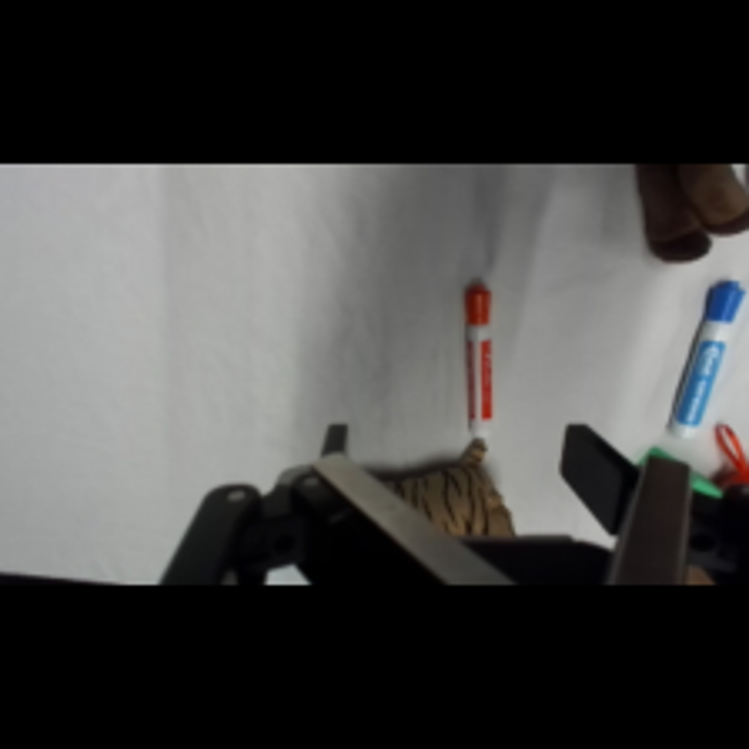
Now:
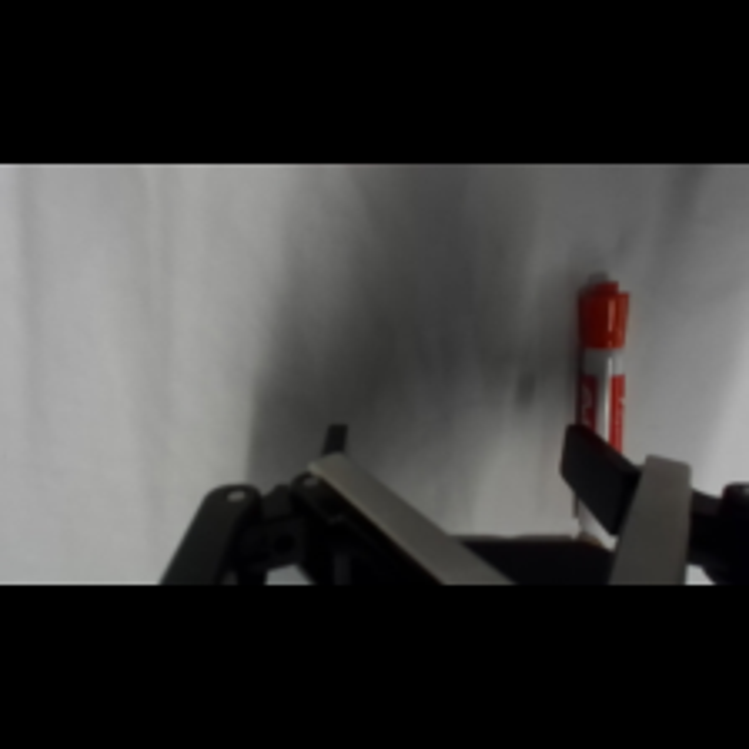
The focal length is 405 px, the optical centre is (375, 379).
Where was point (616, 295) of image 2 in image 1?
[484, 292]
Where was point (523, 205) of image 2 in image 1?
[428, 237]
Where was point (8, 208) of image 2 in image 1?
[132, 242]
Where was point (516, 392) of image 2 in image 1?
[429, 350]
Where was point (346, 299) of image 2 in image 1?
[323, 293]
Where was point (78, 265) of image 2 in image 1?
[170, 274]
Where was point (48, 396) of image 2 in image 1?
[154, 349]
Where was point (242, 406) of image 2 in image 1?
[264, 356]
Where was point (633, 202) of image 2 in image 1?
[497, 234]
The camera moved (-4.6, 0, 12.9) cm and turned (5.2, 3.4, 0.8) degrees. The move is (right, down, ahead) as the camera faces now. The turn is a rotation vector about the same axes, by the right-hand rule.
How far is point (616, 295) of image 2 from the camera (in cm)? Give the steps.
In image 1: (484, 292)
Lens distortion: small
Corrected for the turn = (484, 292) rotated by (-5.2, -3.4, -0.8) degrees = (456, 329)
Disparity in x = 456 − 616 = -160 px
Pixels from centre = 456 − 375 = 81 px
Depth = (focal length × move right − pixels from centre × move ahead) ÷ disparity = (405 × (-4.6) − 81 × 12.9) ÷ (-160) = (-1863 − 1044.9) ÷ (-160) = -2907.9 ÷ (-160) = 18.2 cm
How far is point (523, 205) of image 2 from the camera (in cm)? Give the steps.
In image 1: (428, 237)
Lens distortion: small
Corrected for the turn = (428, 237) rotated by (-5.2, -3.4, -0.8) degrees = (401, 277)
Disparity in x = 401 − 523 = -122 px
Pixels from centre = 401 − 375 = 26 px
Depth = (focal length × move right − pixels from centre × move ahead) ÷ disparity = (405 × (-4.6) − 26 × 12.9) ÷ (-122) = (-1863 − 335.4) ÷ (-122) = -2198.4 ÷ (-122) = 18.0 cm
